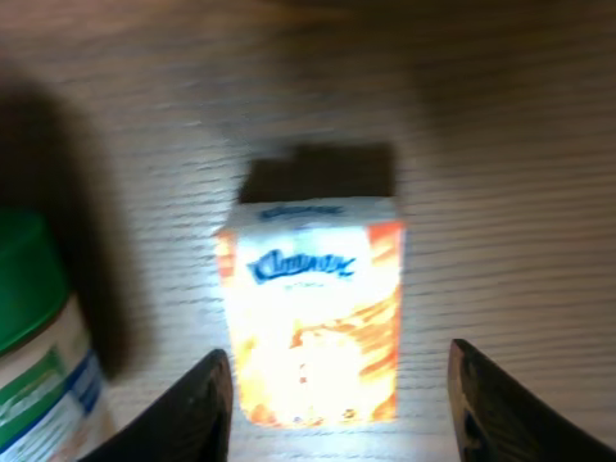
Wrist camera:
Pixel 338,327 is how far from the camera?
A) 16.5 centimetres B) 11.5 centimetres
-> B)
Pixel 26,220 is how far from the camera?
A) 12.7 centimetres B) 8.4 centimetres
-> A)
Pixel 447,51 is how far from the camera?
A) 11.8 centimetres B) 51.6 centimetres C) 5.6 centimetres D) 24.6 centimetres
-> A)
